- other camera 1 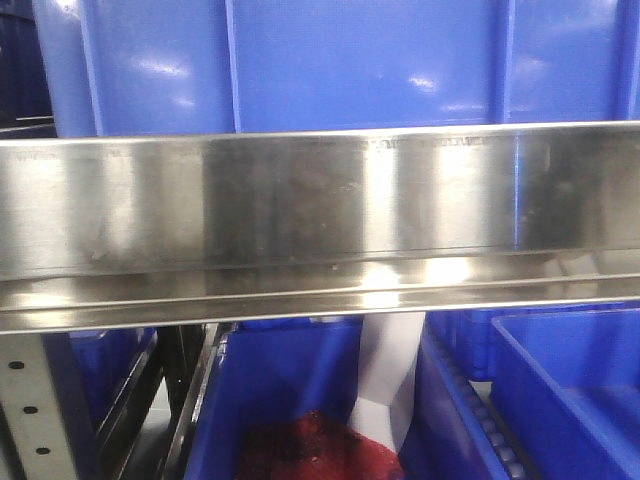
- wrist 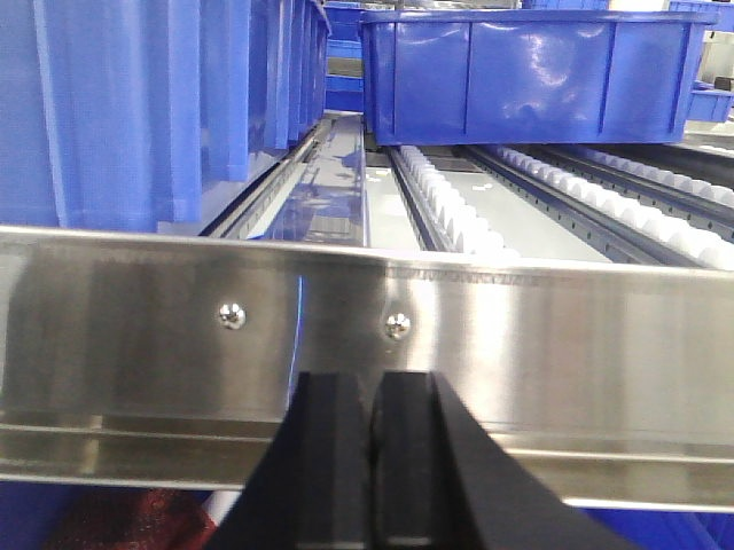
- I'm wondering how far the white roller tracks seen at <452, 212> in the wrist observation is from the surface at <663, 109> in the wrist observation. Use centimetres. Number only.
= 57
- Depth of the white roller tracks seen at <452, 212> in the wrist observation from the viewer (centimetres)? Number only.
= 40
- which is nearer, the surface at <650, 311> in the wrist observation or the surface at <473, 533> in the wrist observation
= surface at <473, 533> in the wrist observation
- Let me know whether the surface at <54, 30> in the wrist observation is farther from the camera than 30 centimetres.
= Nope
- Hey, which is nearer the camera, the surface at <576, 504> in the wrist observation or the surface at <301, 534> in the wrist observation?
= surface at <301, 534> in the wrist observation
